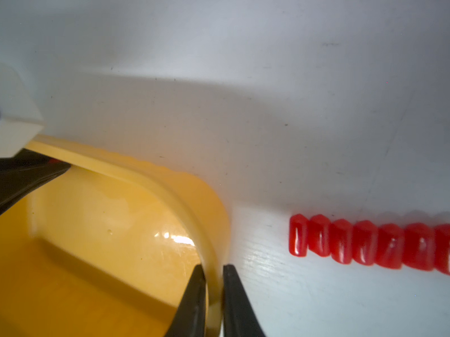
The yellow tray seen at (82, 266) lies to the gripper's left.
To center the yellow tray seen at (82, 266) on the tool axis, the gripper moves 131 millimetres left and 83 millimetres down.
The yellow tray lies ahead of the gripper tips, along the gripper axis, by 67 millimetres.
